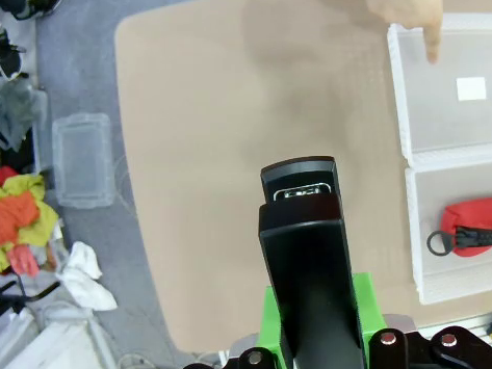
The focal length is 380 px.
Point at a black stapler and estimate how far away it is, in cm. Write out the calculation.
Location: (312, 284)
Endpoints: (273, 291), (352, 278)
Span in pixels = √((352 − 273)² + (291 − 278)²) = 80 px
Physical span ≈ 2.6 cm
Distance from the camera = focal length × physical span ÷ span in pixels = 380 × 2.6 ÷ 80 = 12.3 cm
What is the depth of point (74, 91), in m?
1.22
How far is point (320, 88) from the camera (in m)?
0.54
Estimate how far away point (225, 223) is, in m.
0.56
